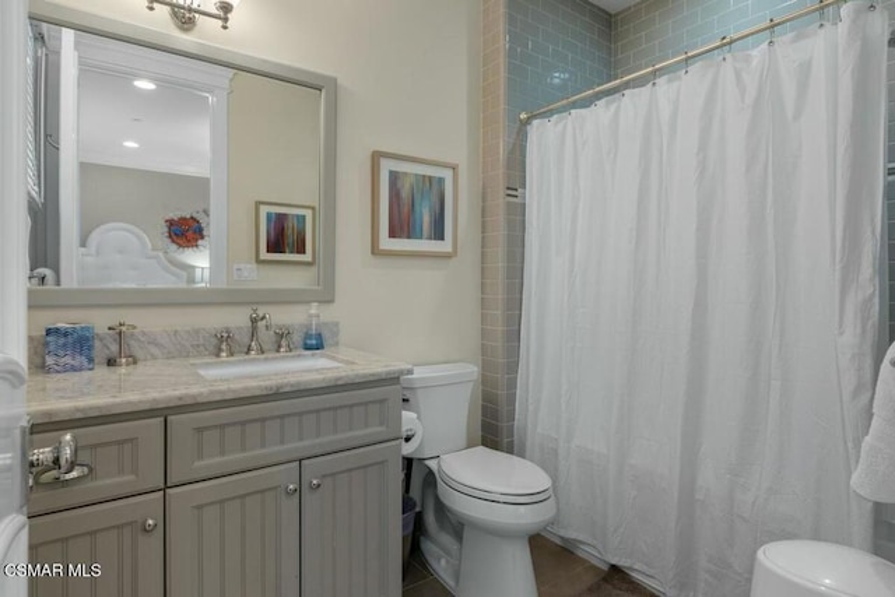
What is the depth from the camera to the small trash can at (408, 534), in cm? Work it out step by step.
Opposite edges: (406, 493), (404, 575)
Real size across the line of sight ≈ 32.6 cm
Apparent size = √((406 - 404)² + (575 - 493)²) = 82 px
Focal length ≈ 500 px
Depth = focal length × real size / apparent size = 500 × 32.6 / 82 = 198.8 cm
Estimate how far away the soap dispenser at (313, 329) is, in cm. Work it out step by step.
Opposite edges: (313, 302), (313, 350)
Real size across the line of sight ≈ 18.7 cm
Apparent size = 350 - 302 = 48 px
Depth = focal length × real size / apparent size = 500 × 18.7 / 48 = 194.8 cm
